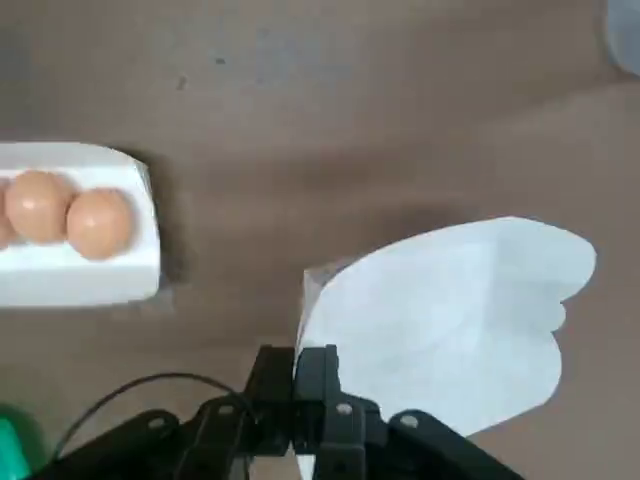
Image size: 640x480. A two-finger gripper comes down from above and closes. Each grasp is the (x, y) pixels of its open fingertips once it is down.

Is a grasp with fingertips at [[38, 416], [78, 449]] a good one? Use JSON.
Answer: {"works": false, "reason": "misses"}

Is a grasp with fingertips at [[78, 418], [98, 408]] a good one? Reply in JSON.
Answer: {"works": false, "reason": "too_narrow"}

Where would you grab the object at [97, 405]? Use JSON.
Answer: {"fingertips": [[85, 396], [107, 413]]}

